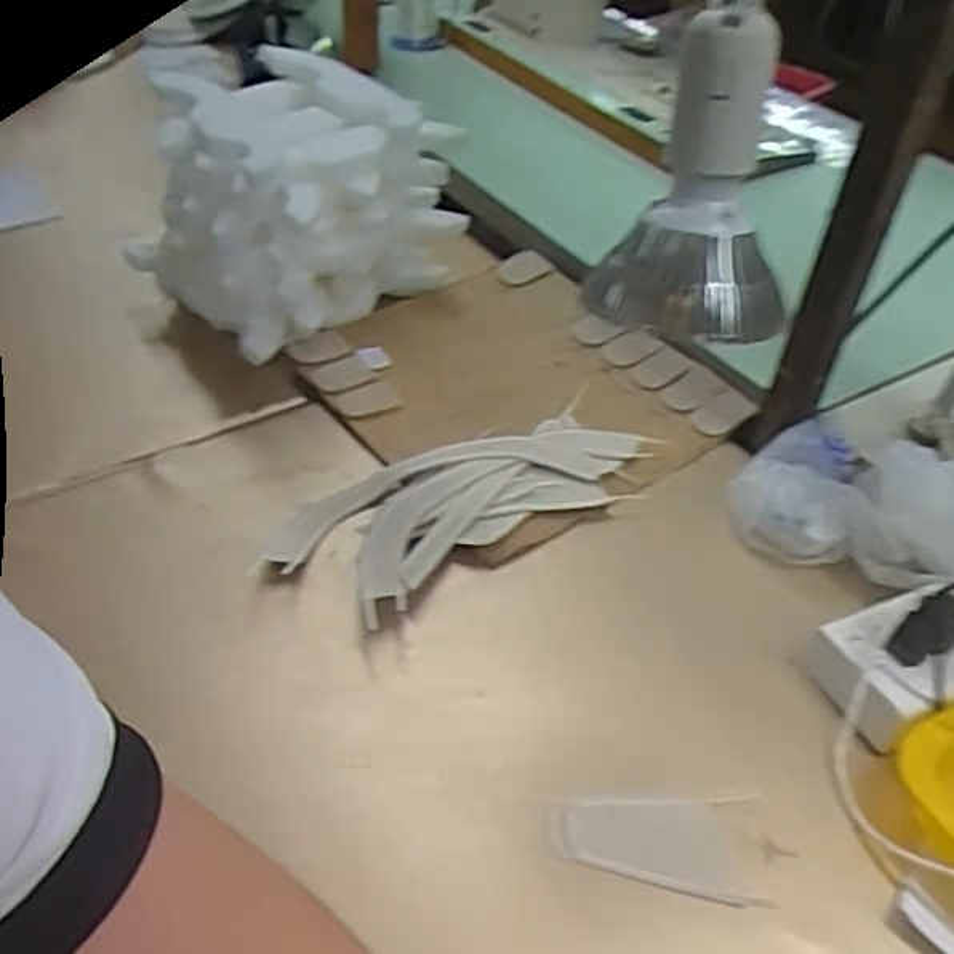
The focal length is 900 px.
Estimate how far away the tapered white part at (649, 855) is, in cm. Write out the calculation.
Opposite edges: (558, 840), (764, 836)
True span ≈ 10.8 cm
Apparent span = sqrt((764 - 558)^2 + (840 - 836)^2) = 206 px
Depth = focal length * true span / apparent span = 900 * 10.8 / 206 = 47.2 cm
